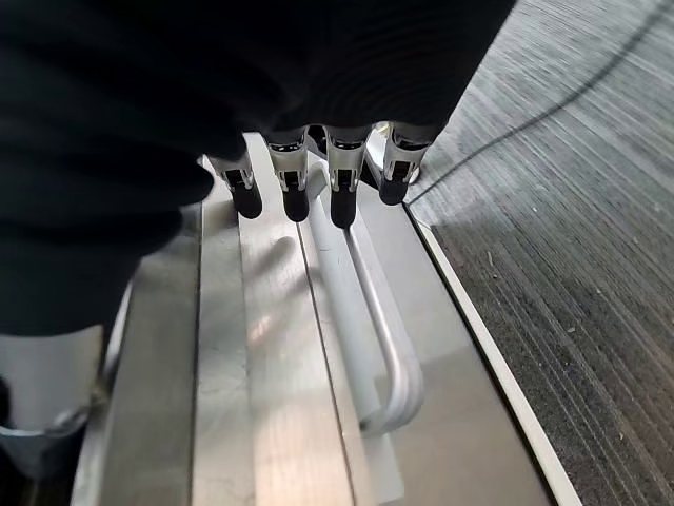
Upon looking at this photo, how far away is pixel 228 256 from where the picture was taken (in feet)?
0.523

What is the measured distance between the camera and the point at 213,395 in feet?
0.380

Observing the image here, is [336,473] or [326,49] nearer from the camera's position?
[326,49]

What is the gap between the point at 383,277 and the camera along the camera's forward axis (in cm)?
12.5

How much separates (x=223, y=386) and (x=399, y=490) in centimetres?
8.7

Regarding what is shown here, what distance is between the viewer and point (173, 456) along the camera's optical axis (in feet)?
0.328

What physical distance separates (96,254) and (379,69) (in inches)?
2.35

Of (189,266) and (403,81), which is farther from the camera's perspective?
(189,266)

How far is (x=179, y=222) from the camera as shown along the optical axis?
74 mm

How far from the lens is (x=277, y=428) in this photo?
0.111 meters

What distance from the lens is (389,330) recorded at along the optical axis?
109mm

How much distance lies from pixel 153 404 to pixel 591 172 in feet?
2.628

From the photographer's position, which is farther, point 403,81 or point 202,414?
point 202,414

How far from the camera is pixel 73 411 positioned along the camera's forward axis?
89 millimetres

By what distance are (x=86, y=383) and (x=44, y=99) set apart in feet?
0.274

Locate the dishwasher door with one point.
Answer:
(275, 401)

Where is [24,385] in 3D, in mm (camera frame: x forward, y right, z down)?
(99, -89, 34)

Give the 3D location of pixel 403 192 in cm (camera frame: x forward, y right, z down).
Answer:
(14.0, 3.5, -3.3)
